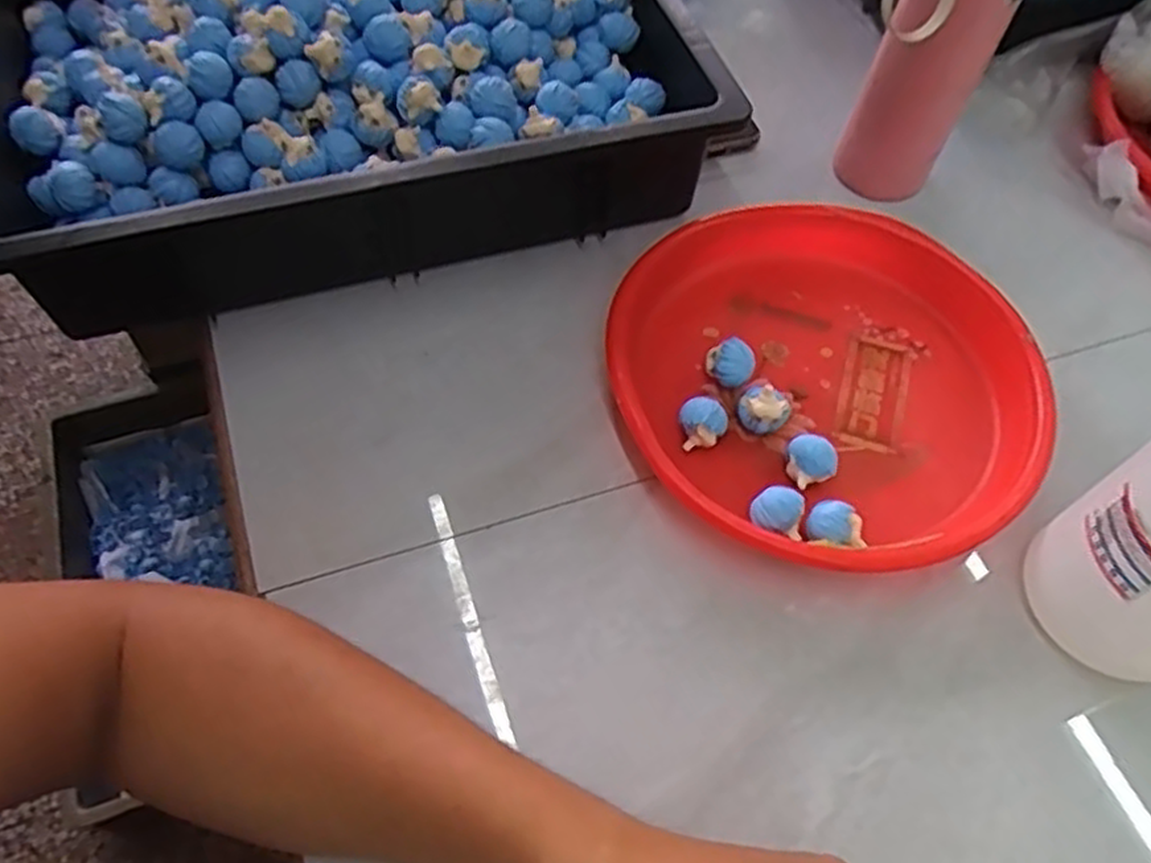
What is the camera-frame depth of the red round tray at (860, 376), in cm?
49.4
